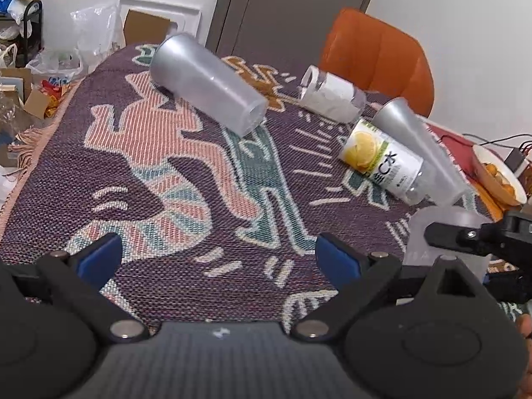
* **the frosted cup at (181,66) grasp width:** 6.8 cm
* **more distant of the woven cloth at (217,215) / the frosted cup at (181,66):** The frosted cup
